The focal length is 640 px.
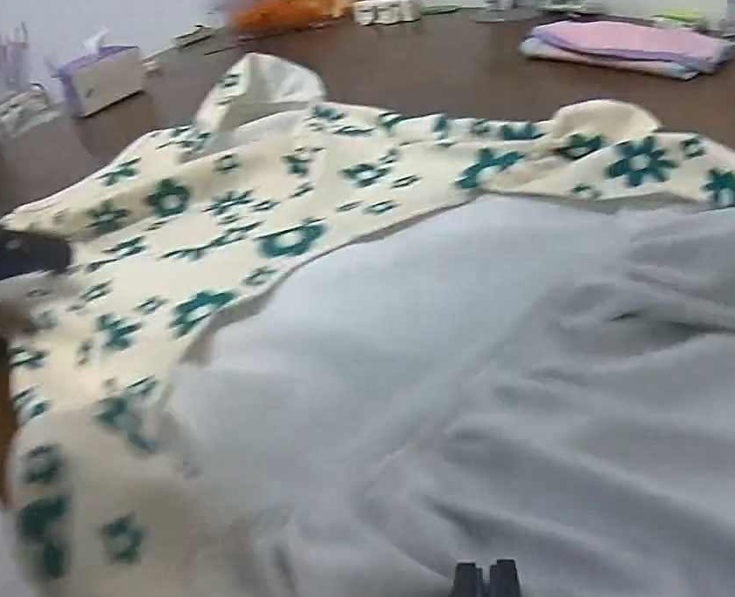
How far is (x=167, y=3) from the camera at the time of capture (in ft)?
4.547

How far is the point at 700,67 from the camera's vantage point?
0.478 metres

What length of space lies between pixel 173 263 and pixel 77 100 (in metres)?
0.577

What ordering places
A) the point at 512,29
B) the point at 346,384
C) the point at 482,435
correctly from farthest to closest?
the point at 512,29, the point at 346,384, the point at 482,435

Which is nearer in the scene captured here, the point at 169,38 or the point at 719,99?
the point at 719,99

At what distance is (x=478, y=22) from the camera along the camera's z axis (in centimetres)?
74.6

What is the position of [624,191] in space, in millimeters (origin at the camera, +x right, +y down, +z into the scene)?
(123, -56, 301)

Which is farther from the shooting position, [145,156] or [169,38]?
[169,38]

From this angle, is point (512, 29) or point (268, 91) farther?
point (512, 29)

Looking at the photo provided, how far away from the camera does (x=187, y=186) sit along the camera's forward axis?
416mm

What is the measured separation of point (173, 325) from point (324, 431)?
0.114 meters

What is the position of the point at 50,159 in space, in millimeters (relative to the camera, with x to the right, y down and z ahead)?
(-360, -170, 666)

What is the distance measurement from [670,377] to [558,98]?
319mm

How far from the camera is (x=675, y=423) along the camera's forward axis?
185 millimetres

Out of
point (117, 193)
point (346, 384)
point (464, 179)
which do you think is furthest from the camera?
point (117, 193)

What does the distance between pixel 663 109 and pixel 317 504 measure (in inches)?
14.85

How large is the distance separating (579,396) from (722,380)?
0.051 meters

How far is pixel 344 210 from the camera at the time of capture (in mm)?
347

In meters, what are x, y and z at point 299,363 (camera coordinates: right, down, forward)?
(-0.026, 0.024, 0.250)

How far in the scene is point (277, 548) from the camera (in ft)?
0.581

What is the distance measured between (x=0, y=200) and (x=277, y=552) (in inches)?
22.91

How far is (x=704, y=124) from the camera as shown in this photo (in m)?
0.392

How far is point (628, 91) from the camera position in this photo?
0.459 metres
